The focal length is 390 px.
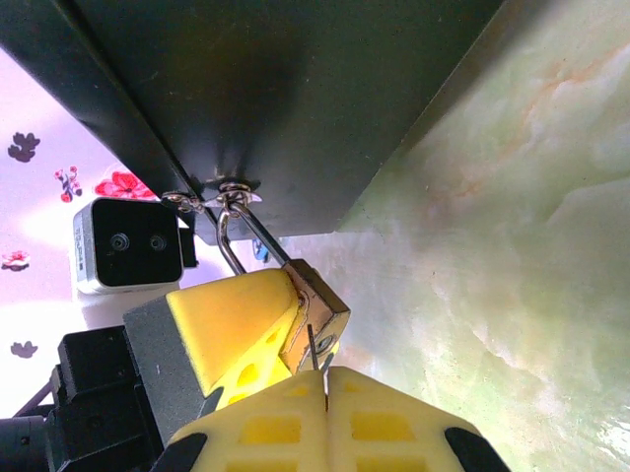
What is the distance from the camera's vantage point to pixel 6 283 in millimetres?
694

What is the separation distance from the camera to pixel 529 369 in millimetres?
113

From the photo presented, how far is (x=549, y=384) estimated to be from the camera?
10.7 centimetres

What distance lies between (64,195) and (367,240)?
71.8 cm

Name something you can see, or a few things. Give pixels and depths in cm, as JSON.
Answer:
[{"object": "key", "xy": [313, 347], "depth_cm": 11.4}]

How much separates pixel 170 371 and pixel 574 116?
0.446 feet

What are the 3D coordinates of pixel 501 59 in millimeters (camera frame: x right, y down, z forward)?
(58, -55, 119)

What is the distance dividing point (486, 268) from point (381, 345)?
0.315 ft

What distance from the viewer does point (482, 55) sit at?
0.414 ft

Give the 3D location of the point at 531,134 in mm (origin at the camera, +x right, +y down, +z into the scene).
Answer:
(62, -29, 109)

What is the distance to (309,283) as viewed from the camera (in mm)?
118

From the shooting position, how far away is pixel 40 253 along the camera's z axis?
2.331 feet

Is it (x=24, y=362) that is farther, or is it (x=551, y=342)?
(x=24, y=362)

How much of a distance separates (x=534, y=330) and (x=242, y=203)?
10.6 cm

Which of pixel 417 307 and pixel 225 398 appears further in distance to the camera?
pixel 417 307

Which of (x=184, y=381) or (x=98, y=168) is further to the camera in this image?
(x=98, y=168)

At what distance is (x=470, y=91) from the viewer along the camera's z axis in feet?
0.434

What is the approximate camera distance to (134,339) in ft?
0.452
